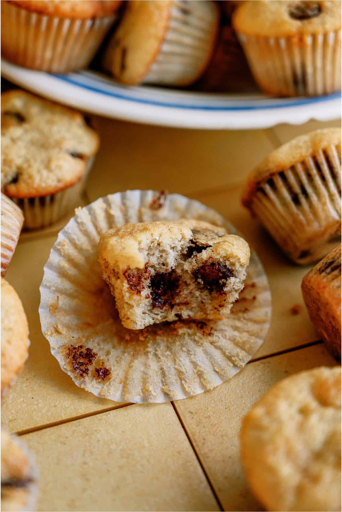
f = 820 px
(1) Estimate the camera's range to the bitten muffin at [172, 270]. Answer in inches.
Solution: 10.1in
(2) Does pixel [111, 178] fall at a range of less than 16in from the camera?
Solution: yes
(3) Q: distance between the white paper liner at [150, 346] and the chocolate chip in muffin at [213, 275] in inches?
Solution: 1.2in
